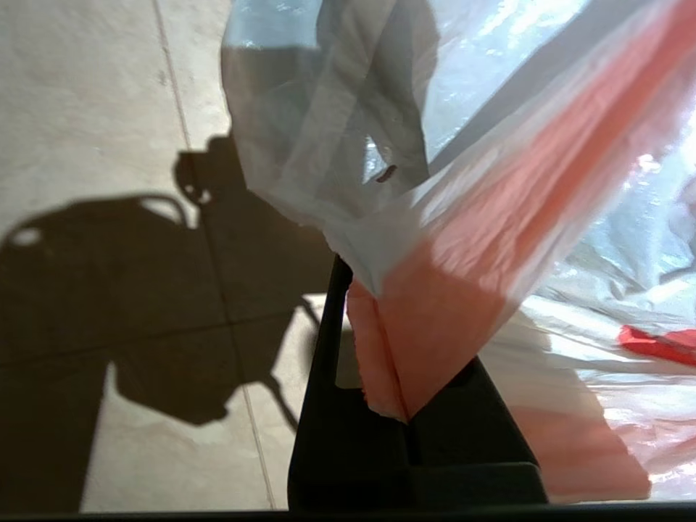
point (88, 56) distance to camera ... 33.4cm.
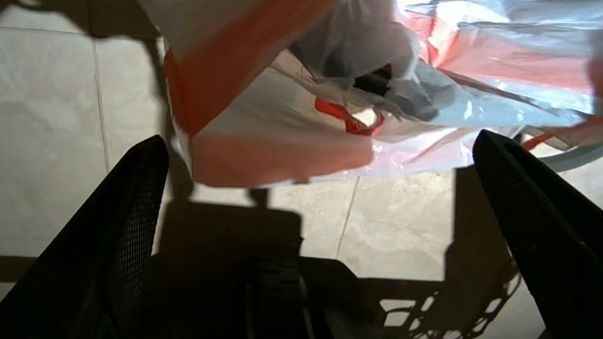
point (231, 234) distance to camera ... 55.5cm.
